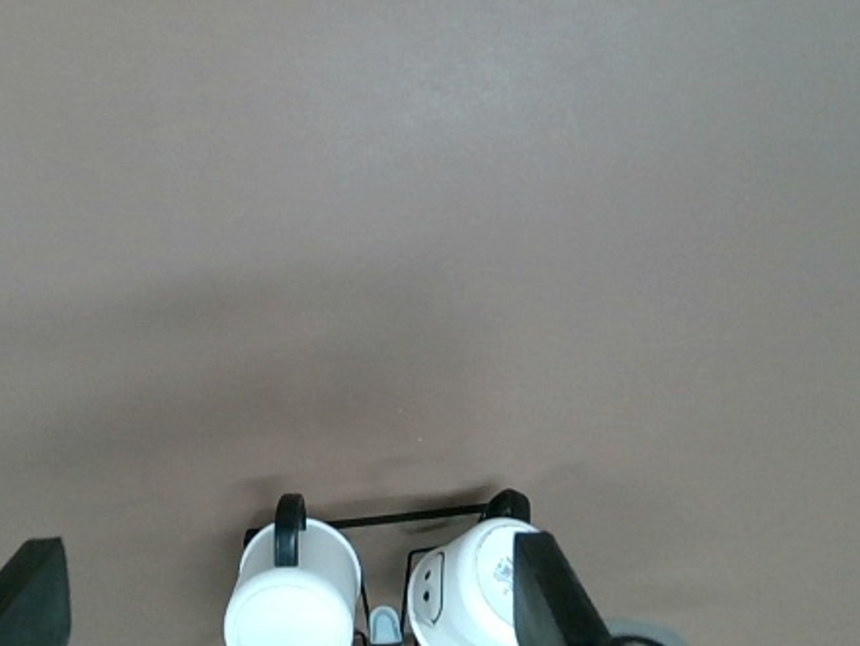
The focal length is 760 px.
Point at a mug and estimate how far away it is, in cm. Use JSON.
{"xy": [291, 605], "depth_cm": 48.5}
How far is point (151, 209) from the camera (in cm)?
61.1
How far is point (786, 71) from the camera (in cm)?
58.2
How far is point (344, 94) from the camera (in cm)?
59.4
